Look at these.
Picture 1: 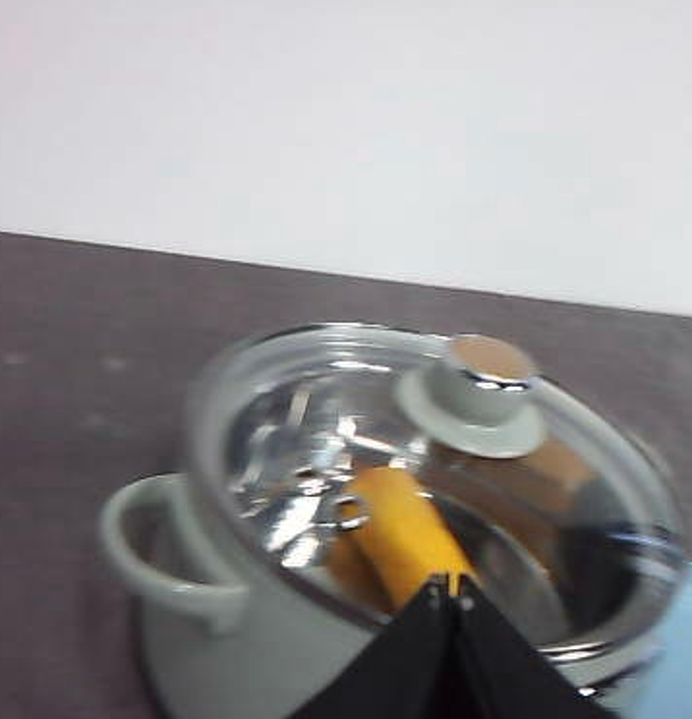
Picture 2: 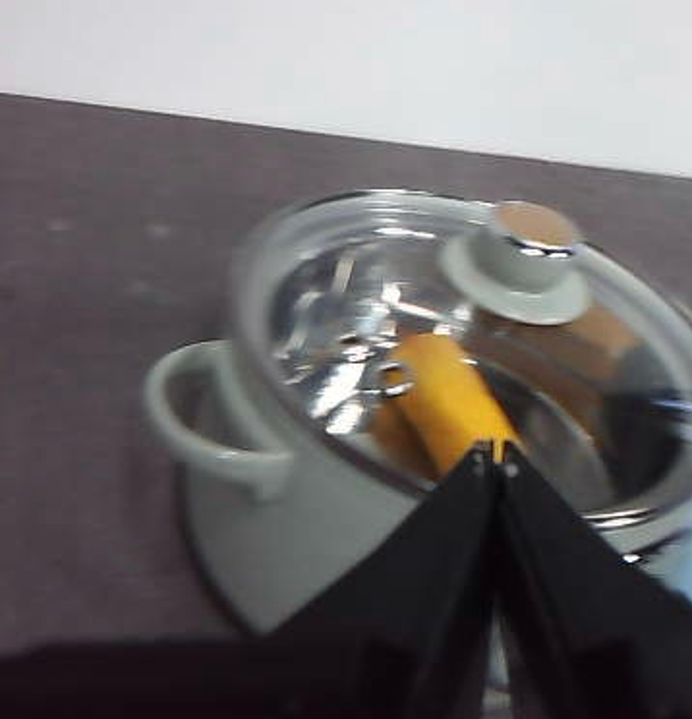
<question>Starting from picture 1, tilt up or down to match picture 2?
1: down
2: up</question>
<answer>1</answer>
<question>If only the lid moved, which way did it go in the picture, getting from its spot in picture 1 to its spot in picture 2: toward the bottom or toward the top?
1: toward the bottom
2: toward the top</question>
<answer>2</answer>
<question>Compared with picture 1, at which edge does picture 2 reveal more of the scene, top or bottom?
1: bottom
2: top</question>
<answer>1</answer>
